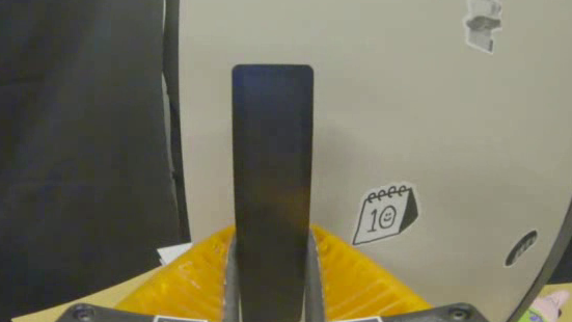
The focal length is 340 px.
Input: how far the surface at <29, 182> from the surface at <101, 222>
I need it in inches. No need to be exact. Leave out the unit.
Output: 12
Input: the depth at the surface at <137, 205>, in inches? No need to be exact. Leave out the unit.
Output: 43
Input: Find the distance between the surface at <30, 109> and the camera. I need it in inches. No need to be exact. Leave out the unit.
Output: 31
